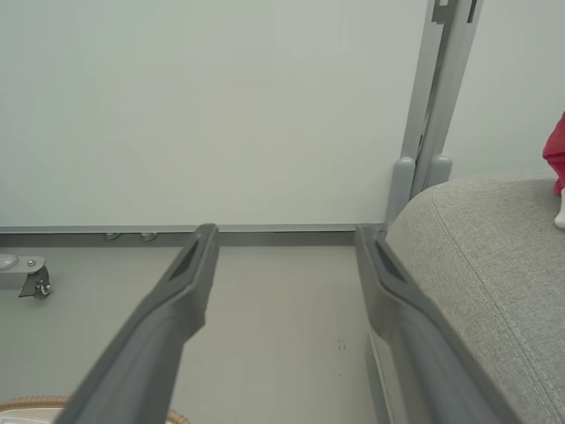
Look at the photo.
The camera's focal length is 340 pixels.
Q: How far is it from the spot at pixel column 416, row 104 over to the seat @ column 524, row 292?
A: ~43.8 cm
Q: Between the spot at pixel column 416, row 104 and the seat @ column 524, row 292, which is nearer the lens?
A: the seat @ column 524, row 292
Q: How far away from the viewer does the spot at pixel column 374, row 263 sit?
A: ~8.9 cm
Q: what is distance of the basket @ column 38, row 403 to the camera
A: ~36.1 cm
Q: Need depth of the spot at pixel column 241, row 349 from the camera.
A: ~58.3 cm
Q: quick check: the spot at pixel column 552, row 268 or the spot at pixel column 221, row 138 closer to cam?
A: the spot at pixel column 552, row 268
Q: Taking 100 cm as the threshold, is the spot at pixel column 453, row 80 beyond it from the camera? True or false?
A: false
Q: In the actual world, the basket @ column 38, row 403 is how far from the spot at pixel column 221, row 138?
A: ~48.5 cm
